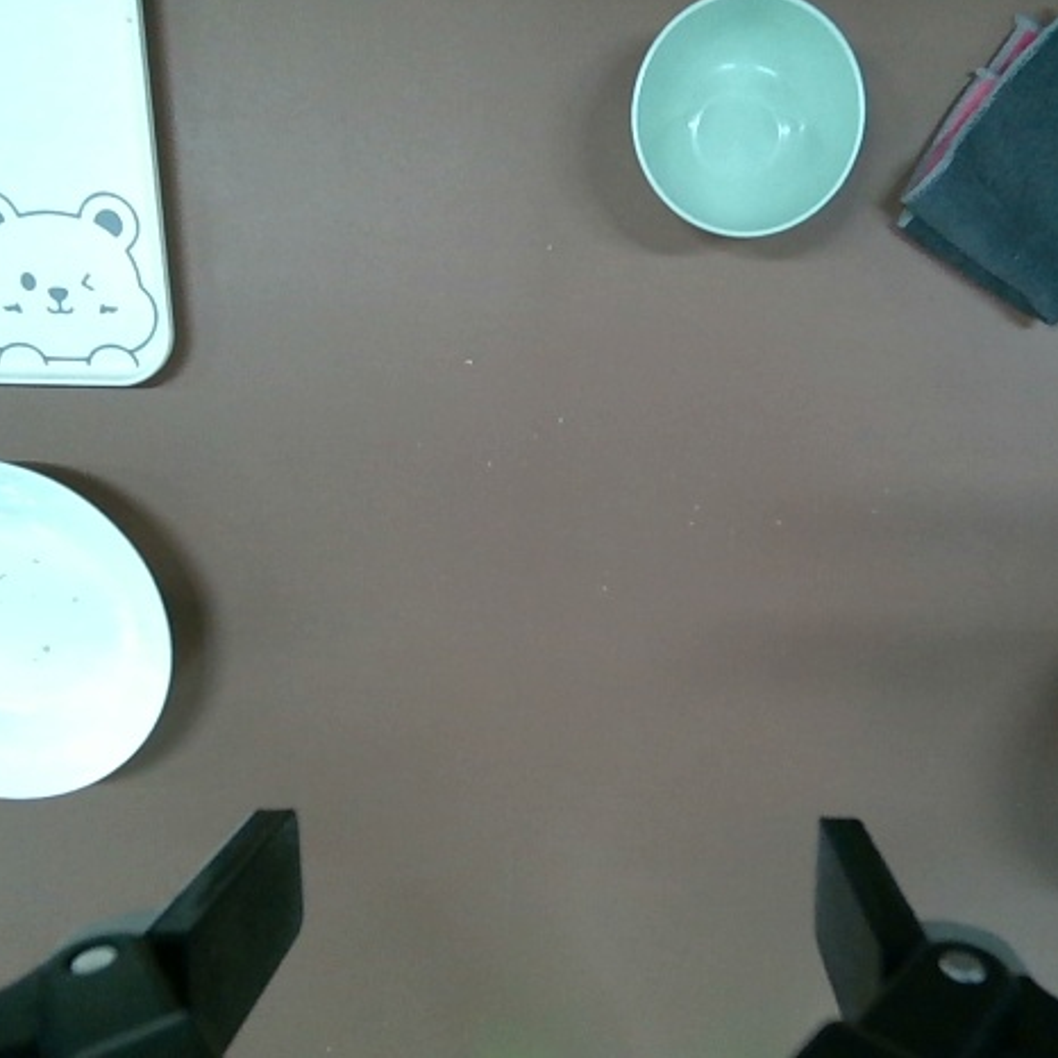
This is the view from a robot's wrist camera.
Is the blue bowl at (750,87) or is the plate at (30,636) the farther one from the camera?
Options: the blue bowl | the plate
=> the plate
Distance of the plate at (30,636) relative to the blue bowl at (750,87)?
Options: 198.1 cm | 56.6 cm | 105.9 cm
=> 56.6 cm
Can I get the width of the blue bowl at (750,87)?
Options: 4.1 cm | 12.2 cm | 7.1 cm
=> 12.2 cm
